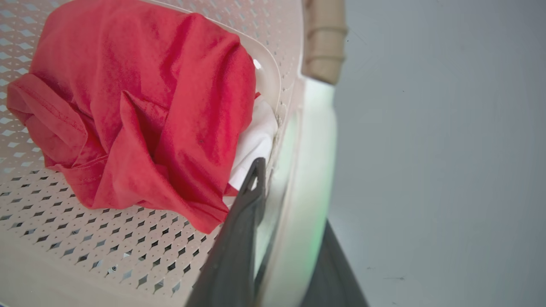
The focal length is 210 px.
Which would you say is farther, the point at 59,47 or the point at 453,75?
the point at 453,75

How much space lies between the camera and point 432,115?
1.281 feet

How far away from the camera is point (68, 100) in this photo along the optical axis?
0.634ft

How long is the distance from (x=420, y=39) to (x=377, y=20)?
9.0cm

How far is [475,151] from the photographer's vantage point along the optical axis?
38.4 cm

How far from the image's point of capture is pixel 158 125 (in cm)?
19.3

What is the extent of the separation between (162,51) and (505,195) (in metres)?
0.592

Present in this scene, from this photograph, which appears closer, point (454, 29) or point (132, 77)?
point (132, 77)

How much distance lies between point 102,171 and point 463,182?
0.556 metres

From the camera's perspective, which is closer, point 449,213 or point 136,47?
point 136,47

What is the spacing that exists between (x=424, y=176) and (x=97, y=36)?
1.668 feet

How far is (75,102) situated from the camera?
0.192 m

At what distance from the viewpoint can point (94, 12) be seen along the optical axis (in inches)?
7.05

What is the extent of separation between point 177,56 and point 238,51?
56mm

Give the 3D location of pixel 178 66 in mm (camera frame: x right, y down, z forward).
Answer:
(-84, -76, 190)

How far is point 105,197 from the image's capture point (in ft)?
0.641

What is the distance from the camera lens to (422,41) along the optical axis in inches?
15.46

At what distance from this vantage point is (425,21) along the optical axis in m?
0.391

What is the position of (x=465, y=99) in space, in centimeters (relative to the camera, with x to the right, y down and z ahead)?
(36.5, -9.5, 38.7)

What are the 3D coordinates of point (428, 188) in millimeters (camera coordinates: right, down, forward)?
(292, 70, 388)

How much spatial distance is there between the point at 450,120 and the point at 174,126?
0.469m
